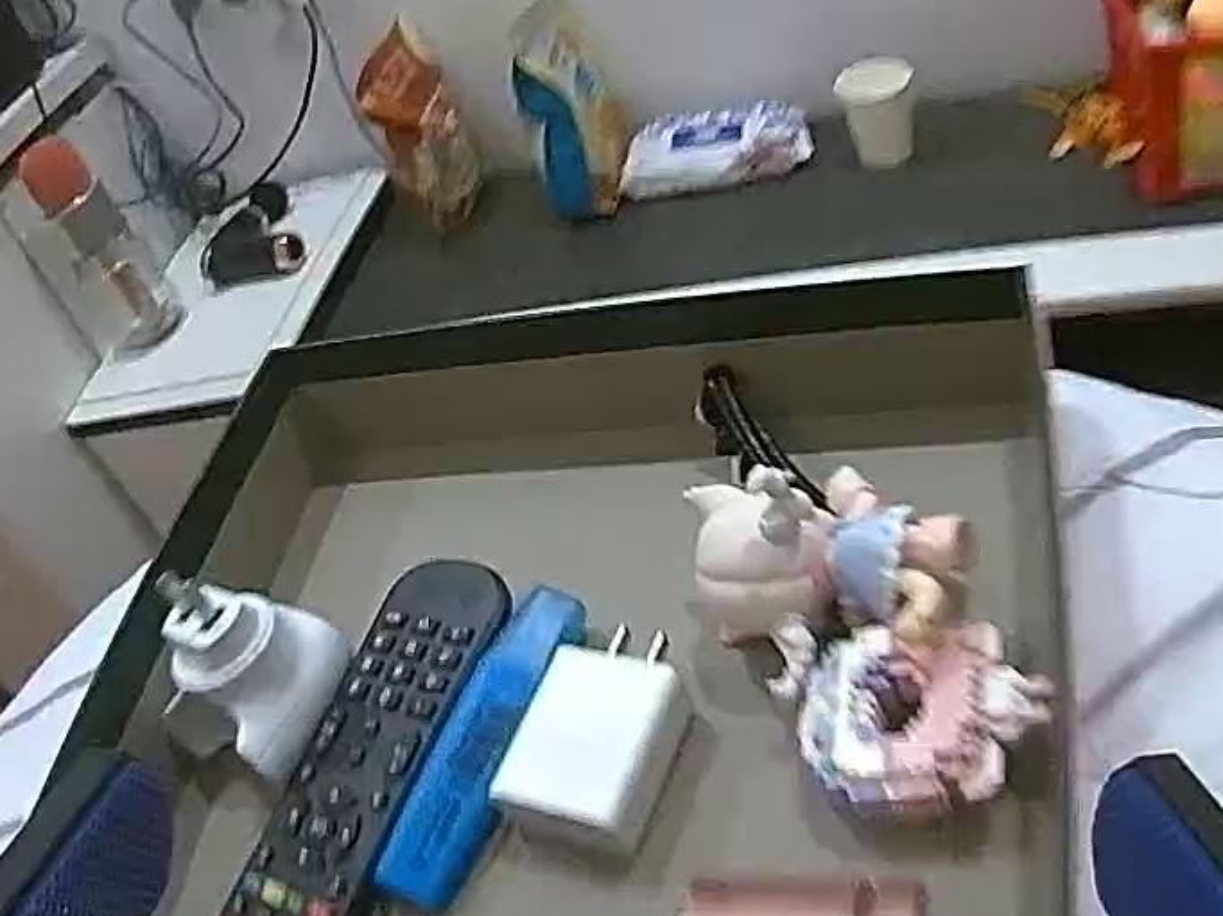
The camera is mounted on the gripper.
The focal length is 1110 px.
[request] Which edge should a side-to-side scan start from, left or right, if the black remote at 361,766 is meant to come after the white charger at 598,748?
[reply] right
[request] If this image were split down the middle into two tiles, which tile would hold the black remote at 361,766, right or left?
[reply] left
